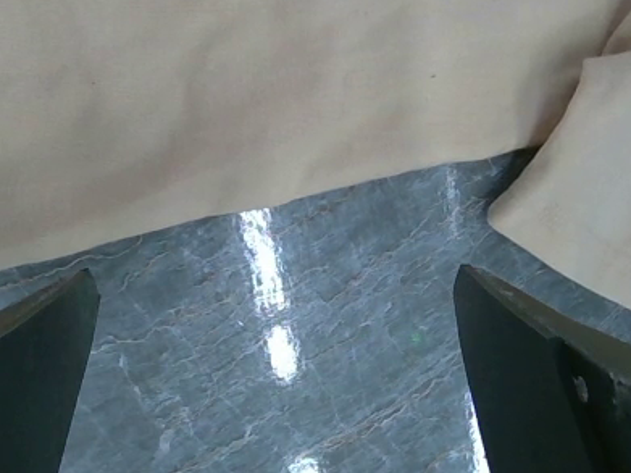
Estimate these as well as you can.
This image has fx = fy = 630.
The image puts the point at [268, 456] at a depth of 0.251 m.
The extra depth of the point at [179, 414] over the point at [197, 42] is 0.031 m.
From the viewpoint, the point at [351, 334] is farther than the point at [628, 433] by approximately 0.174 m.
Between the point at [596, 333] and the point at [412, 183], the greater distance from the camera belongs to the point at [412, 183].
